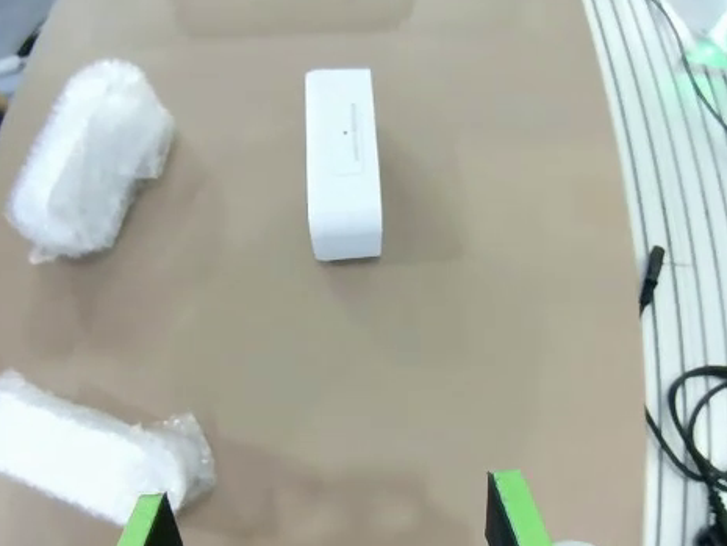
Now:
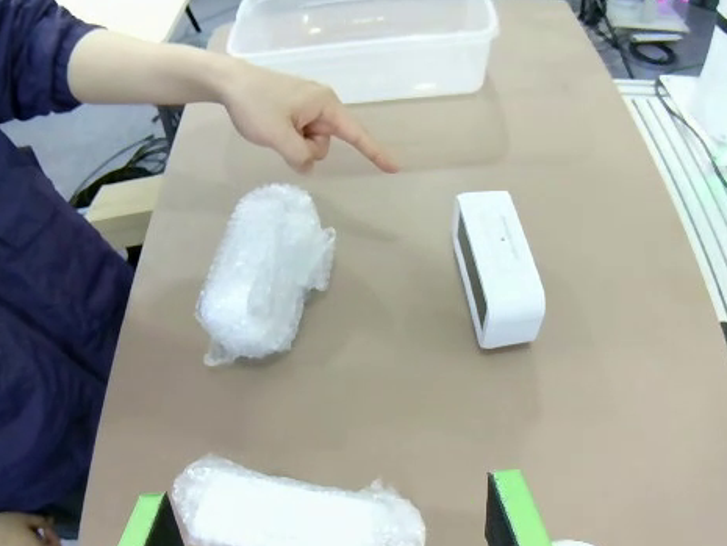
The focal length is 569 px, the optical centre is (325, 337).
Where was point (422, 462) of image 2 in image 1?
[234, 387]
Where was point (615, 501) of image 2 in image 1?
[451, 463]
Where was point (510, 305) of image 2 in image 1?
[339, 217]
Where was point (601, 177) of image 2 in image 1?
[521, 57]
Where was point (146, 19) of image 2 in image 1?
out of view
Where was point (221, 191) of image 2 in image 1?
[82, 60]
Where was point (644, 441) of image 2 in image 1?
[503, 396]
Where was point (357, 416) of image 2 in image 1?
[172, 328]
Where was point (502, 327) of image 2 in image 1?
[334, 240]
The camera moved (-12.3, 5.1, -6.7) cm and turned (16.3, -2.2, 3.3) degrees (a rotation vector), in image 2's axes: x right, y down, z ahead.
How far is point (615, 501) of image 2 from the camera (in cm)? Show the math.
Same point in image 1: (451, 463)
Lens distortion: too large to triangulate
Estimated depth ≈ 39.8 cm
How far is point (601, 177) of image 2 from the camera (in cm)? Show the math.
Same point in image 1: (521, 57)
Lens distortion: too large to triangulate
Estimated depth ≈ 56.6 cm
